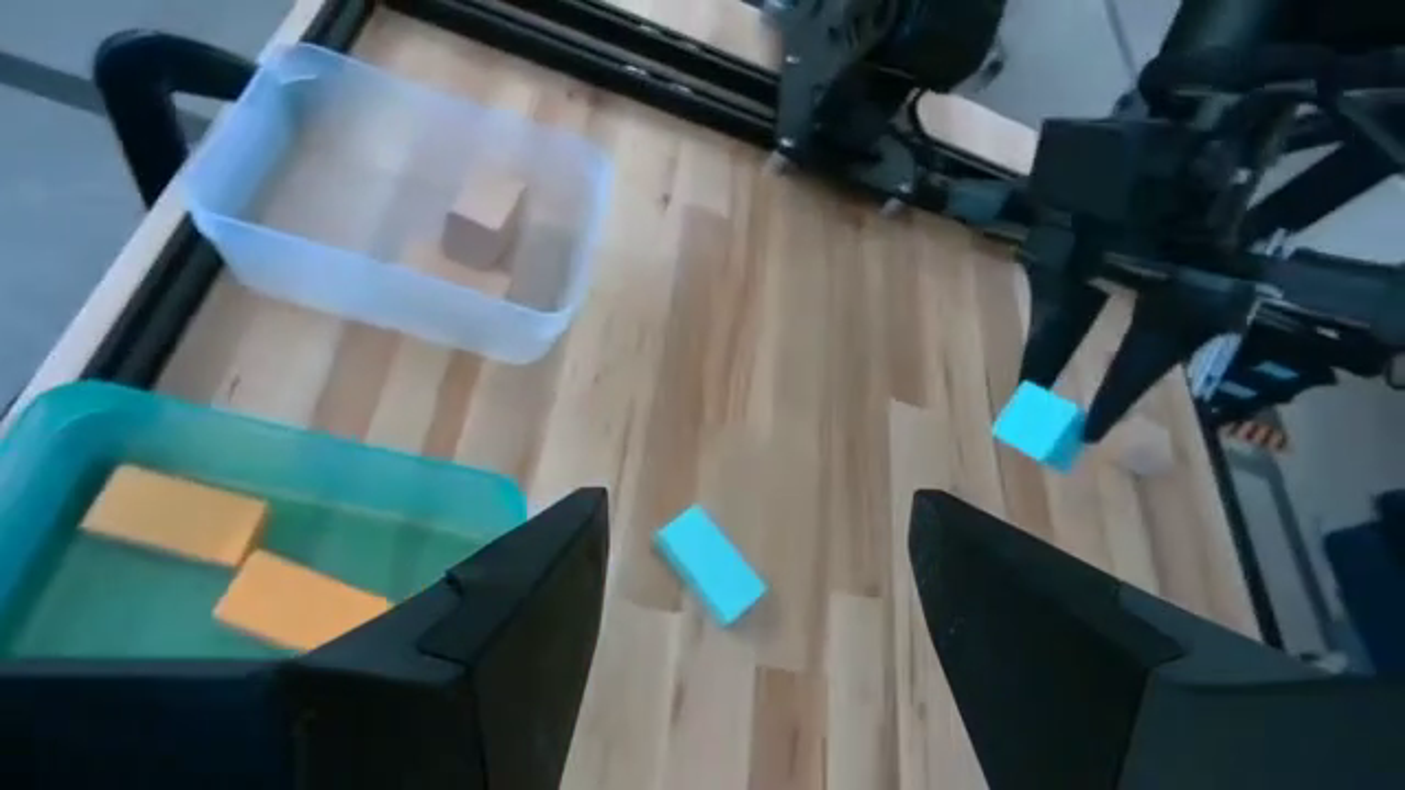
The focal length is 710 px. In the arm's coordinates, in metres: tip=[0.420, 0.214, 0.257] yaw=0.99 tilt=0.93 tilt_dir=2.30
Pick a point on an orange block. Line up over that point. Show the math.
Orange block: pixel (286, 604)
Where the gripper would land: (546, 722)
Gap right in the picture ≈ -0.114 m
Gap up in the picture ≈ 0.035 m
Picture right, in the arm's axes = (cos(yaw), sin(yaw)) = (cos(0.99), sin(0.99)) = (0.549, 0.836)
Picture up, in the arm's axes = (-sin(yaw), cos(yaw)) = (-0.836, 0.549)
Move = gap right × picture right + gap up × picture up = -0.114 × (0.549, 0.836) + 0.035 × (-0.836, 0.549) = (-0.092, -0.076) m
Target = tip + move = (0.420, 0.214) + (-0.092, -0.076) = (0.328, 0.138) m
Distance to move = √((-0.092)² + (-0.076)²) = 0.119 m
Lined up before moving (within 0.02 m)? 0.119 ≥ 0.02, so no
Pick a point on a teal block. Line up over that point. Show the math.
Teal block: pixel (1041, 418)
Where the gripper would land: (546, 722)
Gap right in the picture ≈ 0.201 m
Gap up in the picture ≈ 0.126 m
Picture right, in the arm's axes = (cos(yaw), sin(yaw)) = (cos(0.99), sin(0.99)) = (0.549, 0.836)
Picture up, in the arm's axes = (-sin(yaw), cos(yaw)) = (-0.836, 0.549)
Move = gap right × picture right + gap up × picture up = 0.201 × (0.549, 0.836) + 0.126 × (-0.836, 0.549) = (0.005, 0.237) m
Target = tip + move = (0.420, 0.214) + (0.005, 0.237) = (0.425, 0.451) m
Distance to move = √(0.005² + 0.237²) = 0.237 m
Lined up before moving (within 0.02 m)? 0.237 ≥ 0.02, so no
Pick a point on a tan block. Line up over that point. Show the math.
Tan block: pixel (486, 216)
Where the gripper would land: (546, 722)
Gap right in the picture ≈ -0.070 m
Gap up in the picture ≈ 0.251 m
Picture right, in the arm's axes = (cos(yaw), sin(yaw)) = (cos(0.99), sin(0.99)) = (0.549, 0.836)
Picture up, in the arm's axes = (-sin(yaw), cos(yaw)) = (-0.836, 0.549)
Move = gap right × picture right + gap up × picture up = -0.070 × (0.549, 0.836) + 0.251 × (-0.836, 0.549) = (-0.248, 0.079) m
Target = tip + move = (0.420, 0.214) + (-0.248, 0.079) = (0.172, 0.293) m
Distance to move = √((-0.248)² + 0.079²) = 0.260 m
Lined up before moving (within 0.02 m)? 0.260 ≥ 0.02, so no
